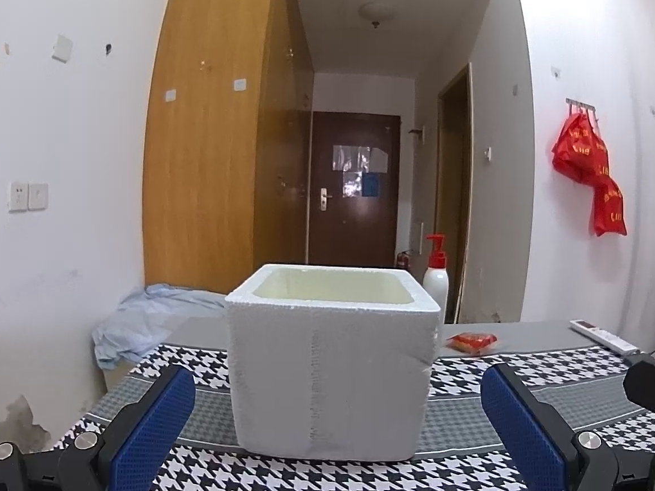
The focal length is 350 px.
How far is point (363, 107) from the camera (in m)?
3.837
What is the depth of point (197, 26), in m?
1.342
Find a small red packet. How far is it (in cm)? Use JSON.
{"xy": [473, 344], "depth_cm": 55.2}
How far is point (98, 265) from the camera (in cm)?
118.2
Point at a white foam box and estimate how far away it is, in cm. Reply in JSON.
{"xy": [332, 351], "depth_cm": 27.6}
